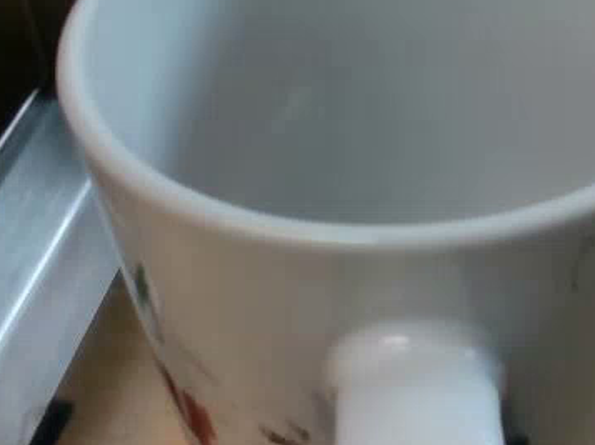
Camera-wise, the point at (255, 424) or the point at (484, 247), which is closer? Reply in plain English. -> Closer: the point at (484, 247)
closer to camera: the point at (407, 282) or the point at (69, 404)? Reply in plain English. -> That's the point at (407, 282).
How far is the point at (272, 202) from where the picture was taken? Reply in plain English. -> Looks like 6.7 in.
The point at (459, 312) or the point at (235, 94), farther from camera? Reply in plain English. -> The point at (235, 94), it's more distant.
